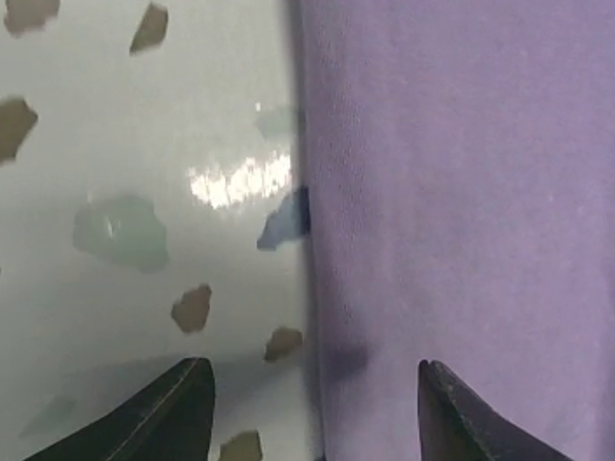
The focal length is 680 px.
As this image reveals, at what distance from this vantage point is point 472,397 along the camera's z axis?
11.5 centimetres

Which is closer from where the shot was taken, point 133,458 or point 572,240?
point 133,458

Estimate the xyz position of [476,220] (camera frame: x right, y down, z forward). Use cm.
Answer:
(4.4, -0.2, 17.4)

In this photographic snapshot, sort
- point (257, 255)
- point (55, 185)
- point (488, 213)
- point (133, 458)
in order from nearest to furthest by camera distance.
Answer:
point (133, 458) < point (55, 185) < point (257, 255) < point (488, 213)

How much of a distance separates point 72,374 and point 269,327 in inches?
1.71

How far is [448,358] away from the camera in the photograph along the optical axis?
0.602ft

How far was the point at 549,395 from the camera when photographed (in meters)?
0.207

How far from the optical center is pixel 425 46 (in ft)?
0.510

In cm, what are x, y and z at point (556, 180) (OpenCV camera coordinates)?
(6.8, -1.4, 18.4)

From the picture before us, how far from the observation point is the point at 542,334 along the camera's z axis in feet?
0.647

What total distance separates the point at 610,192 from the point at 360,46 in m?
0.095

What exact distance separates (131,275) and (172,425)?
0.039 meters

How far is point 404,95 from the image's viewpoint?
0.156 metres

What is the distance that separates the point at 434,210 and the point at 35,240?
91mm

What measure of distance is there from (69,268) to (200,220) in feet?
0.089

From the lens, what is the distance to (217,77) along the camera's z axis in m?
0.137

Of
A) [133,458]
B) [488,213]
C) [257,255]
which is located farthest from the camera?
[488,213]

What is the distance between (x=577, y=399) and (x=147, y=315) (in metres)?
0.144

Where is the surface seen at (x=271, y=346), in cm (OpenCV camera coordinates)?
(-0.8, 2.7, 15.9)

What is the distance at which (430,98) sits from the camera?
0.160m

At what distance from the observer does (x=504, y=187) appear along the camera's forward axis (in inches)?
6.92

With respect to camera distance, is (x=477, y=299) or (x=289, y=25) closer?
(x=289, y=25)

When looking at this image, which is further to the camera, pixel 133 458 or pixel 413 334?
pixel 413 334
